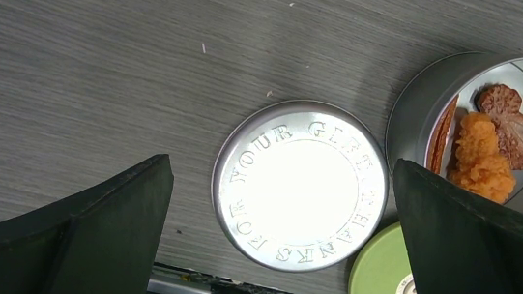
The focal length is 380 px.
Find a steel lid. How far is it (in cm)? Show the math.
Pixel: (301, 173)
Endpoints: (221, 225), (378, 146)
Apparent span = sqrt((378 - 221)^2 + (225 - 146)^2) = 176 px
Actual span ≈ 12.9 cm
Distance from the camera = focal length * actual span / apparent span = 380 * 12.9 / 176 = 27.9 cm
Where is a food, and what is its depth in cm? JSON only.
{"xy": [483, 173], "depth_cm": 27.1}
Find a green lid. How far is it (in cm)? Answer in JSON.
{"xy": [382, 291], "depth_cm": 30.3}
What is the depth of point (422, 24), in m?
0.28
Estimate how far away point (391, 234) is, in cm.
29.4
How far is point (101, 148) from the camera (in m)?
0.27
